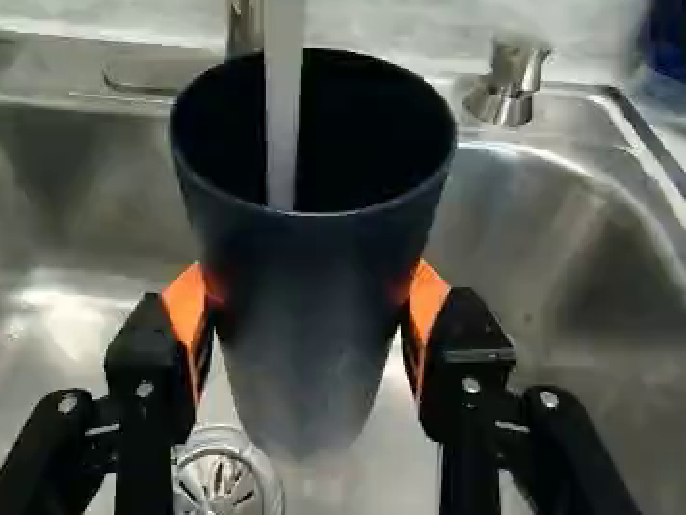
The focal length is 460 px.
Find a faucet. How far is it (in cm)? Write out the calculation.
Pixel: (501, 99)
Endpoints: (494, 121), (519, 36)
Apparent span = √((519 - 494)² + (121 - 36)²) = 89 px
Physical span ≈ 6.4 cm
Depth = focal length · physical span / apparent span = 460 · 6.4 / 89 = 33.1 cm
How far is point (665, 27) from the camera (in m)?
0.366
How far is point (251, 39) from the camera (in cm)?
33.1
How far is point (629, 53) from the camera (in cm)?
41.0
